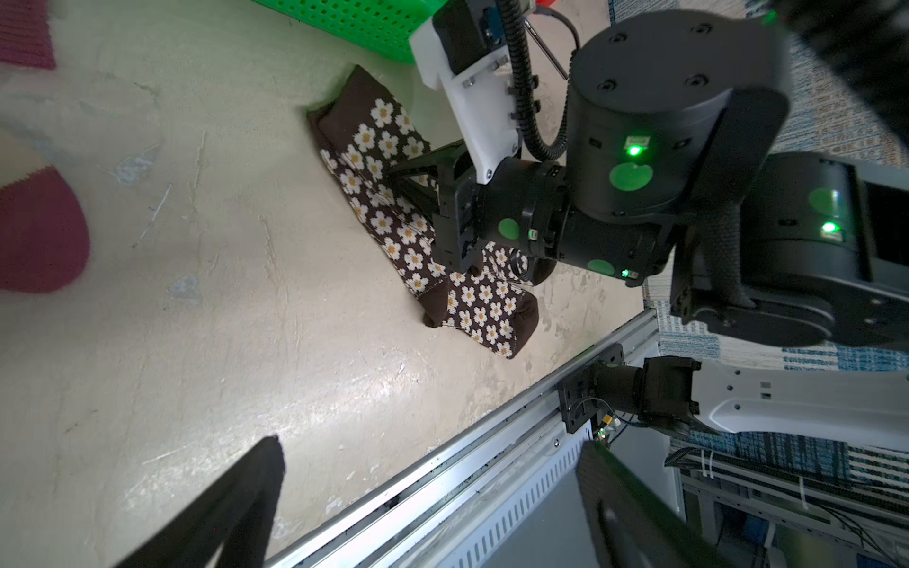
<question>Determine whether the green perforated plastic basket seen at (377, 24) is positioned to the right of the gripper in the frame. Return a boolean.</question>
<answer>false</answer>
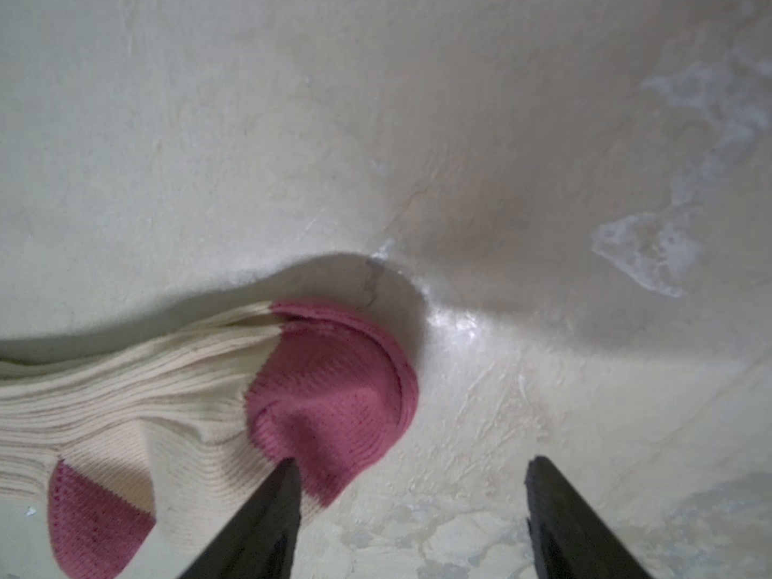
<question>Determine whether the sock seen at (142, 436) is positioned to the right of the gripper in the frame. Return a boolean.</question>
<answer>false</answer>
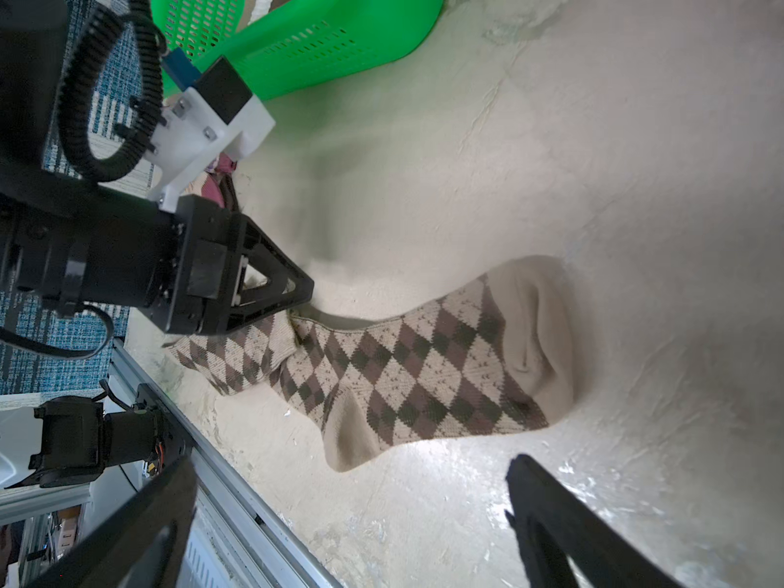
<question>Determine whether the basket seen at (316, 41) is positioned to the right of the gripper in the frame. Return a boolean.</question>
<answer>false</answer>
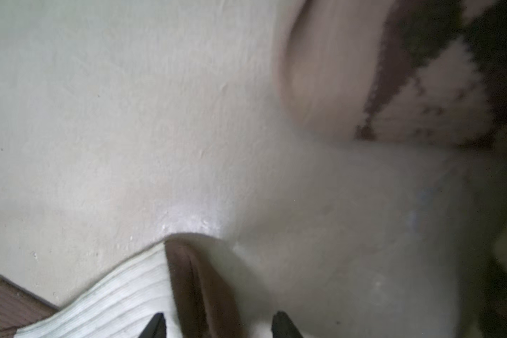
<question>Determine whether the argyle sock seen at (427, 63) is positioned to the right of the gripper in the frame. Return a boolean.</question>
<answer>true</answer>
